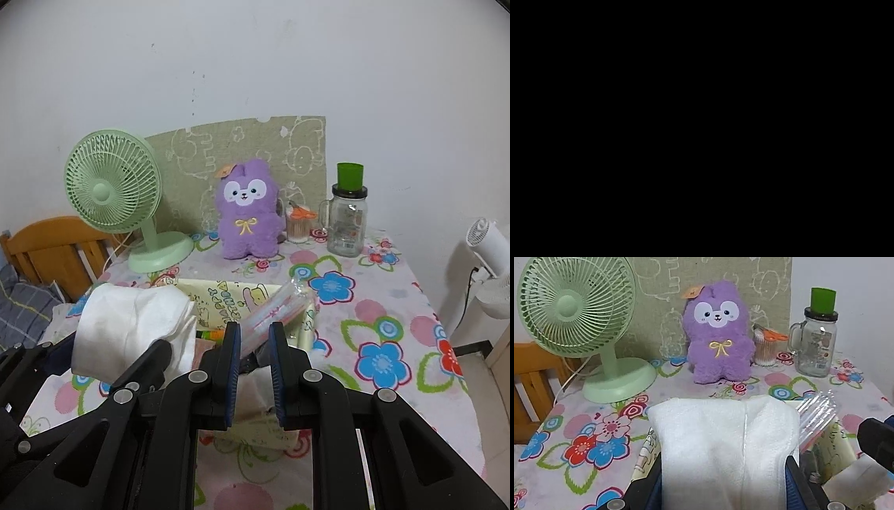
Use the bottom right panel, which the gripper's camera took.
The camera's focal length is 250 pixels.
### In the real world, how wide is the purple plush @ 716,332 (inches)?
5.1 inches

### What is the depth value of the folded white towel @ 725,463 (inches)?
4.1 inches

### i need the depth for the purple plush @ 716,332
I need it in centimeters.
46.1 centimeters

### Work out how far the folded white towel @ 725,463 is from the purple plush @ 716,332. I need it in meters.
0.389 meters

